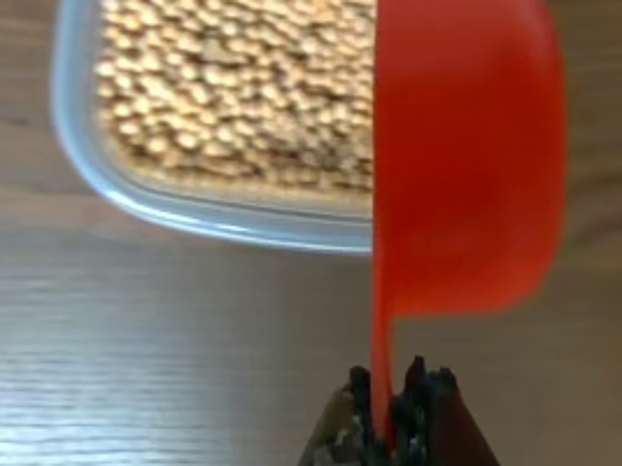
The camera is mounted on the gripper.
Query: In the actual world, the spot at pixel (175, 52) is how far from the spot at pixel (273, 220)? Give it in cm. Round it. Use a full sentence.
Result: Measured in 3D, the distance from the spot at pixel (175, 52) to the spot at pixel (273, 220) is 7 cm.
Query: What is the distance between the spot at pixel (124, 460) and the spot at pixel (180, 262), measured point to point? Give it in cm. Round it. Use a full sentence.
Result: The spot at pixel (124, 460) and the spot at pixel (180, 262) are 9 cm apart.
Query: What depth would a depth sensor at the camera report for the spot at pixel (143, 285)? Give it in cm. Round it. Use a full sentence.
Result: The spot at pixel (143, 285) lies at roughly 32 cm from the camera.
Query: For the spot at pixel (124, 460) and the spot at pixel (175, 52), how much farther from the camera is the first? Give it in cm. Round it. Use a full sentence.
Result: Along the depth axis, the spot at pixel (124, 460) lies beyond the spot at pixel (175, 52) by 8 cm.
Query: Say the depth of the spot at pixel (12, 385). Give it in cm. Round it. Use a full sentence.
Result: The image puts the spot at pixel (12, 385) at a depth of 32 cm.
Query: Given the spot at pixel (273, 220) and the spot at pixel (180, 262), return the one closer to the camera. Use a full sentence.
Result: Of the two, the spot at pixel (273, 220) and the spot at pixel (180, 262), the one nearest the camera is the spot at pixel (273, 220).
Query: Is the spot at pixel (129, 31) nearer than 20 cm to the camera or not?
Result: No.
